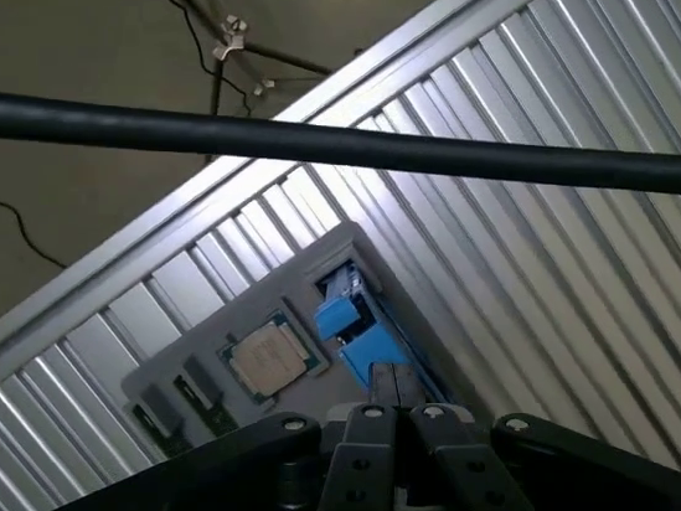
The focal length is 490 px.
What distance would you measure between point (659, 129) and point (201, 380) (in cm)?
36.0

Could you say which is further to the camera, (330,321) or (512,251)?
(512,251)

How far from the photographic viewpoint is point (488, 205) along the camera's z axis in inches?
13.29

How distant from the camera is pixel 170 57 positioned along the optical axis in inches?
46.30

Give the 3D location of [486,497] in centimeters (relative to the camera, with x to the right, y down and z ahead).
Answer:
(2.3, 3.9, 7.7)

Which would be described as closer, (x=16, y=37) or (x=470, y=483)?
(x=470, y=483)

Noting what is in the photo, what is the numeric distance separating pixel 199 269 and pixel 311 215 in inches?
3.49

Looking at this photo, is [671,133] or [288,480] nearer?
[288,480]

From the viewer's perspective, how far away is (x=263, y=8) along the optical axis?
1189 mm

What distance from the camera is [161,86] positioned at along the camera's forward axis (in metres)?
1.183

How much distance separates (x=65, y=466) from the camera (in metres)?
0.369

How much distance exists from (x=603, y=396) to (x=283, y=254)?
256 mm

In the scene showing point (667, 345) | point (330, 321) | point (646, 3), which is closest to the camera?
point (330, 321)

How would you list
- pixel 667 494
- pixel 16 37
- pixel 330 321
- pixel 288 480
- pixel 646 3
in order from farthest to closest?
pixel 16 37 > pixel 646 3 > pixel 330 321 > pixel 288 480 > pixel 667 494

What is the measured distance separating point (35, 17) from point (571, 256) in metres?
1.359

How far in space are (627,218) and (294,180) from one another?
235 millimetres

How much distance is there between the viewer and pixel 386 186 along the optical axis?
339mm

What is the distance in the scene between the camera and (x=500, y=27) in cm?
32.7

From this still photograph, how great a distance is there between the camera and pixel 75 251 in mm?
1218

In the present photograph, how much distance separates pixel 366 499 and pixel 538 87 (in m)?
0.325

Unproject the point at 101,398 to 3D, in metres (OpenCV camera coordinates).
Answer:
(-0.175, 0.105, 0.361)

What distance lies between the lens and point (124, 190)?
120.2cm

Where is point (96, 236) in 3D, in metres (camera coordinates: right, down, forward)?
(-0.601, -0.048, 1.212)
